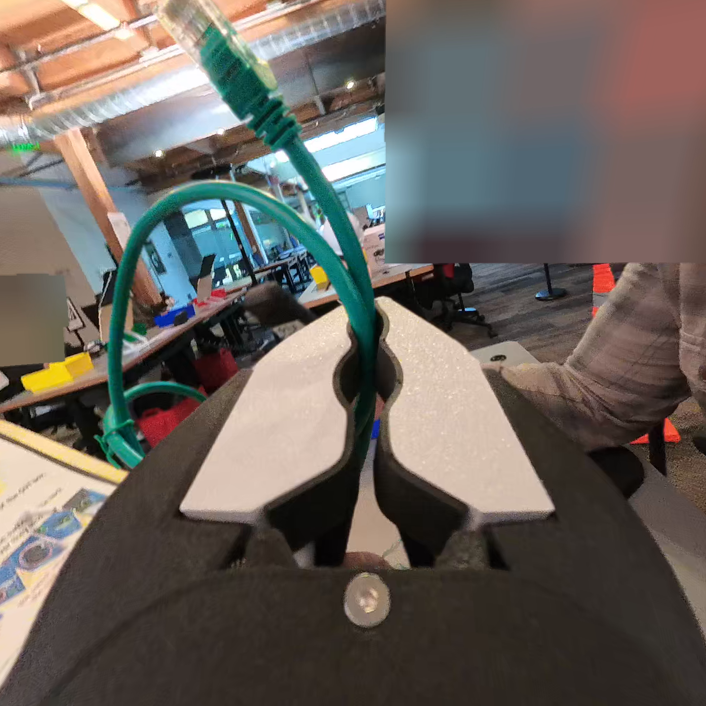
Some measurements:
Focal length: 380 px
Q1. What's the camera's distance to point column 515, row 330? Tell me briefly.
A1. Point column 515, row 330 appears at a camera distance of 2762 millimeters.

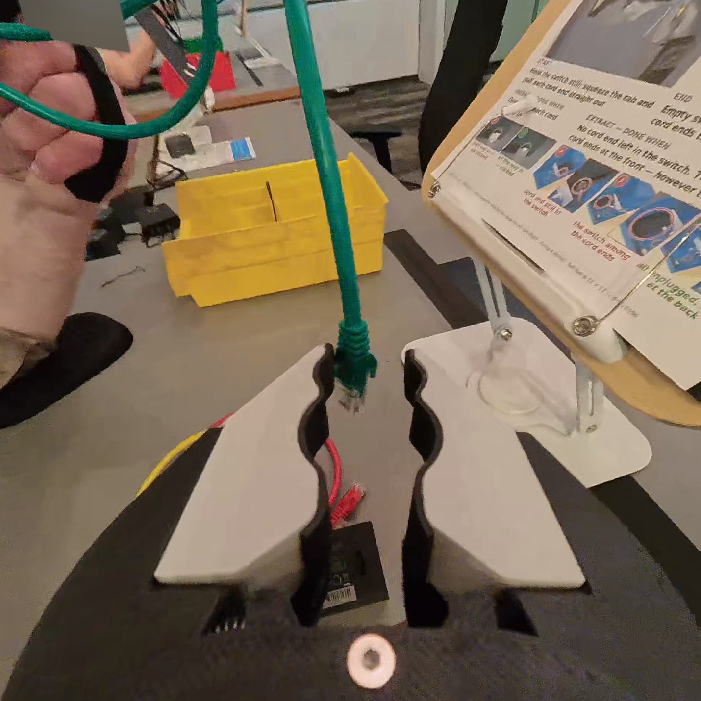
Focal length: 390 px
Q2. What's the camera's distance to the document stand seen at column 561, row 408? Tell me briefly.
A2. The document stand seen at column 561, row 408 appears at a camera distance of 365 millimeters.

